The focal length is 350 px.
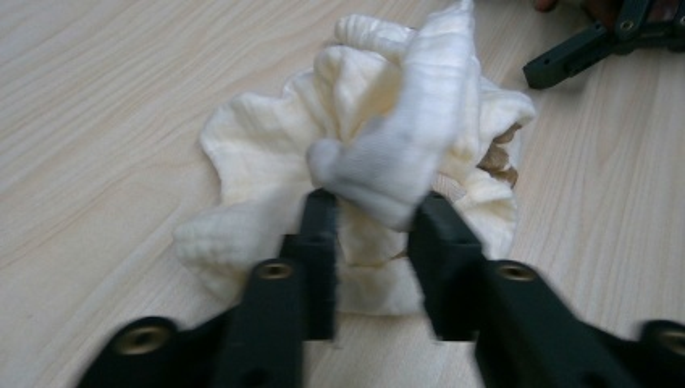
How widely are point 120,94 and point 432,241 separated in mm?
171

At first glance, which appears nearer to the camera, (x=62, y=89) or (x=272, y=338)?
(x=272, y=338)

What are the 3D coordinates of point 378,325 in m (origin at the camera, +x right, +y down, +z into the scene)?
(0.014, 0.050, 0.133)

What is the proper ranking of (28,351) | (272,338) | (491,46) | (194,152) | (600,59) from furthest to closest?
(491,46), (600,59), (194,152), (28,351), (272,338)

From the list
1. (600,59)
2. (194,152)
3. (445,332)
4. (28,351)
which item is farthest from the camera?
(600,59)

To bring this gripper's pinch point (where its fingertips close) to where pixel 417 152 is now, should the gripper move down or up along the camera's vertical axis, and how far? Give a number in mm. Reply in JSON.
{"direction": "up", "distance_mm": 18}

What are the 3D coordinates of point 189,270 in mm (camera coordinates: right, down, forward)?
(-57, 29, 131)

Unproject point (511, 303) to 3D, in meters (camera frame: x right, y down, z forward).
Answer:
(0.029, 0.019, 0.061)

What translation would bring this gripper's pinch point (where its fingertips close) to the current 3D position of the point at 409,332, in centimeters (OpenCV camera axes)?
(1.6, 4.6, 2.1)

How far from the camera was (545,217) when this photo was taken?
16.9cm

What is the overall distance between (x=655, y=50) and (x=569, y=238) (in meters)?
0.189

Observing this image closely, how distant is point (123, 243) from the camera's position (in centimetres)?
13.8

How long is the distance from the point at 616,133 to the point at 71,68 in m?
0.300

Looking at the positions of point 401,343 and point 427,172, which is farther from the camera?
point 401,343

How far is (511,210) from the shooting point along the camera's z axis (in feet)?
0.451

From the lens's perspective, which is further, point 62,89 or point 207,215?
point 62,89

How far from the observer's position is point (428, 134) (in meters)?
0.087

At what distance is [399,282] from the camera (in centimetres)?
11.5

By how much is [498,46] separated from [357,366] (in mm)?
214

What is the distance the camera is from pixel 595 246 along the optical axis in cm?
16.4

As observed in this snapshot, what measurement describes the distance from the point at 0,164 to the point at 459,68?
18.5 centimetres

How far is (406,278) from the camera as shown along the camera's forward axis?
11.6cm

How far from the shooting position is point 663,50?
0.819ft

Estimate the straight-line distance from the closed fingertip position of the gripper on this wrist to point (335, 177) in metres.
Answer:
0.023

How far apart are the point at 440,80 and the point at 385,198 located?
3.4 centimetres

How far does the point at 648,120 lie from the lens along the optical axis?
212 mm

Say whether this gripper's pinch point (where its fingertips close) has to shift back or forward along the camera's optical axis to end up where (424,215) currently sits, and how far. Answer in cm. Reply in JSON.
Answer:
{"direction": "back", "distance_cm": 2.6}
